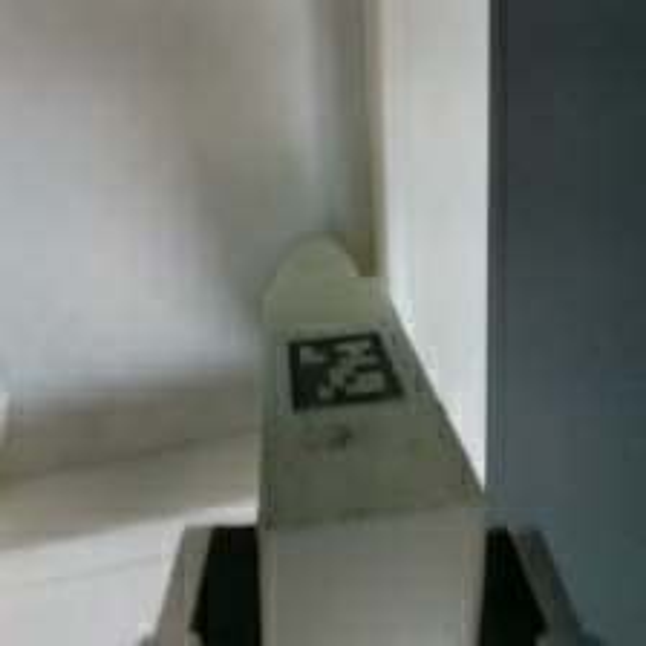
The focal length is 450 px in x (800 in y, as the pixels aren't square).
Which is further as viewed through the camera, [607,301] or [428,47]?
[607,301]

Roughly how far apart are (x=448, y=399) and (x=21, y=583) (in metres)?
0.12

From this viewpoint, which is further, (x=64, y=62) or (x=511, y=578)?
(x=64, y=62)

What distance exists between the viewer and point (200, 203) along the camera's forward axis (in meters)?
0.14

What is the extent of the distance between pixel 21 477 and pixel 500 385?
6.32 inches

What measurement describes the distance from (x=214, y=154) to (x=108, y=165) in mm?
31

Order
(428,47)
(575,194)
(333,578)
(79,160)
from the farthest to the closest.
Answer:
(575,194) > (79,160) > (428,47) > (333,578)

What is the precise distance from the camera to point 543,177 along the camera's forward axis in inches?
5.96

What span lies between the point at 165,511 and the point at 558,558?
0.474ft

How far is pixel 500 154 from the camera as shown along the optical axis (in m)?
0.15

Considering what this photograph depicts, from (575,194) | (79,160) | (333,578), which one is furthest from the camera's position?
(575,194)

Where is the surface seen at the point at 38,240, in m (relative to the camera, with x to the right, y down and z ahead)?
(-0.086, -0.013, 0.136)

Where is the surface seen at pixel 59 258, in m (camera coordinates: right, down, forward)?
(-0.080, -0.010, 0.137)

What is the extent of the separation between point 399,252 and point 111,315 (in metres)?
0.09

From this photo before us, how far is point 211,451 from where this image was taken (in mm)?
145

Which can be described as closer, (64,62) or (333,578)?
(333,578)

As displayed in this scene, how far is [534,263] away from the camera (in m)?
0.16

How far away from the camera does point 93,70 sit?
0.13 metres

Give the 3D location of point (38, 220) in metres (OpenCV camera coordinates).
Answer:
(-0.085, -0.016, 0.135)

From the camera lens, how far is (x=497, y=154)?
148mm

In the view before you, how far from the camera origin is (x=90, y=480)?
14.2cm

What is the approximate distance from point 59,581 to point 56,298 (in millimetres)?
47

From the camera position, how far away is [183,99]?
0.13m
